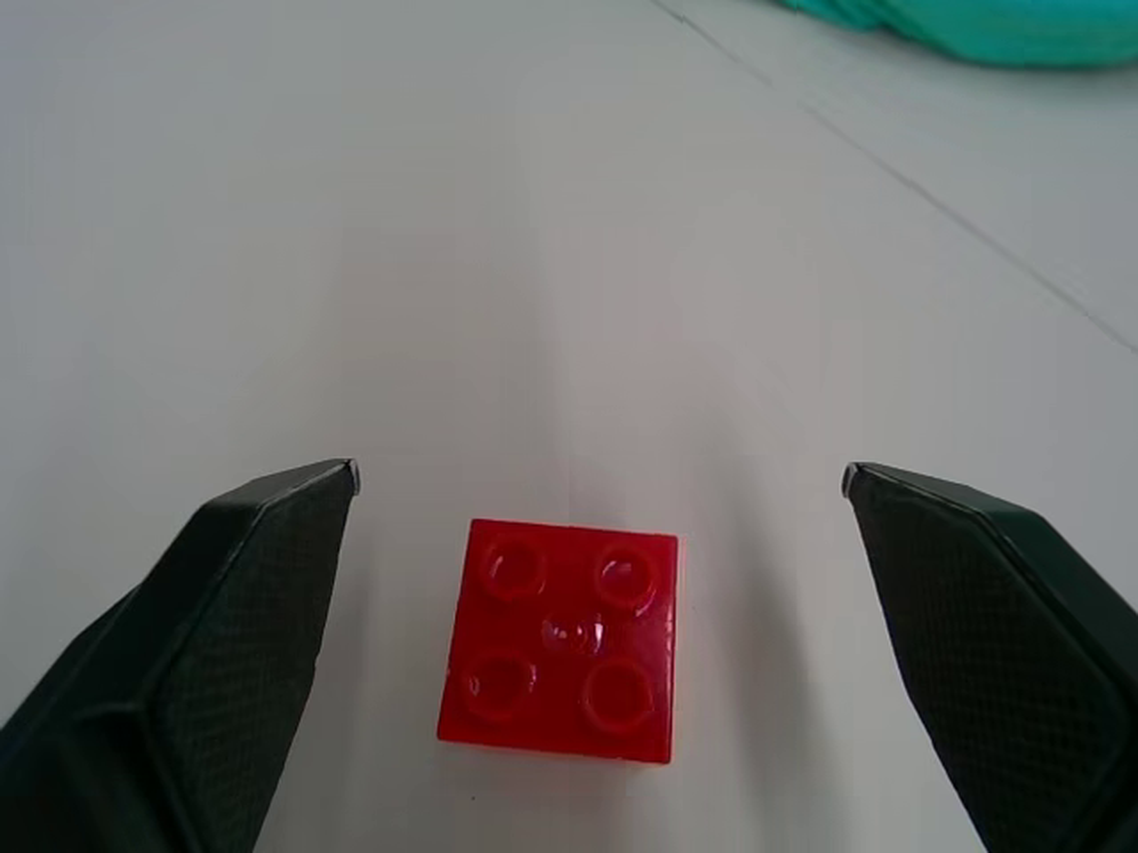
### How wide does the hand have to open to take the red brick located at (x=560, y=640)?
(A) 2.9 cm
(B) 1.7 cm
(A)

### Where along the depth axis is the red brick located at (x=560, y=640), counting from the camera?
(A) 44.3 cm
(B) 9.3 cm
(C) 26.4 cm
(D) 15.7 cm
(B)

